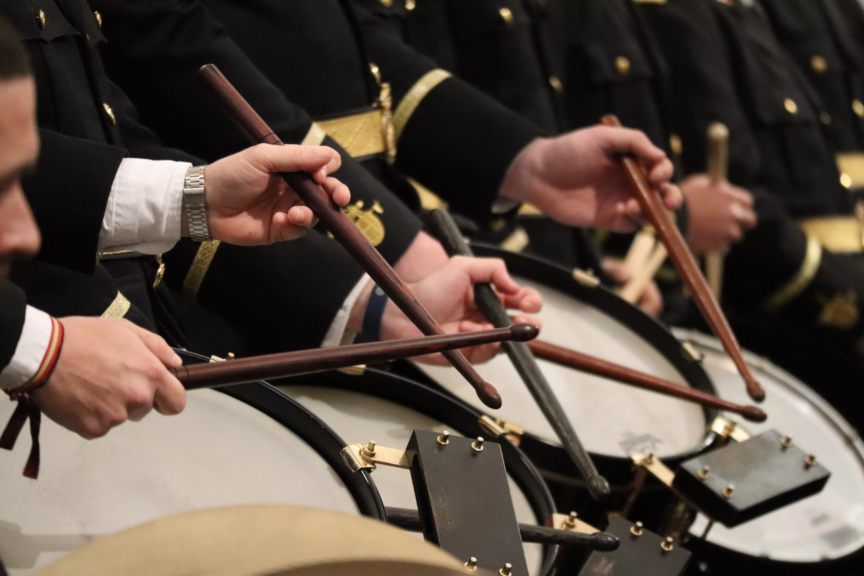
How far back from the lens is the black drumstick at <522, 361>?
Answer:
1.098 m
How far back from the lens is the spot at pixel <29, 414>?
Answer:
0.829 m
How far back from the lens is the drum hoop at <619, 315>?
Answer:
1.385 m
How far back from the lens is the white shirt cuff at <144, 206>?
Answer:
0.982 m
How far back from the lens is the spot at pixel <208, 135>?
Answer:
1.204 m
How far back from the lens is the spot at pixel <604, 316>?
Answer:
1.391 m
